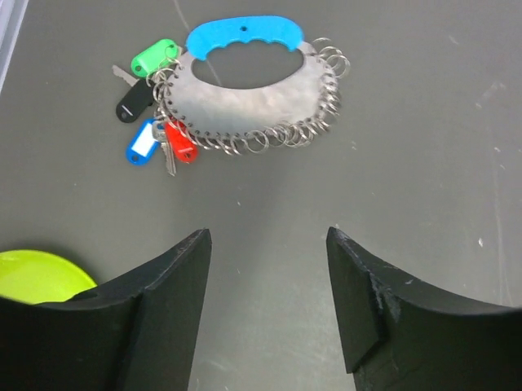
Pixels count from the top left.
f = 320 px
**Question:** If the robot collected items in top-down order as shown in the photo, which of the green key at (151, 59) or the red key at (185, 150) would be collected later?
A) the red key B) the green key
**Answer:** A)

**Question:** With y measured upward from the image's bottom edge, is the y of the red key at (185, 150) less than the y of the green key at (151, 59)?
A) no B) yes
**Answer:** B)

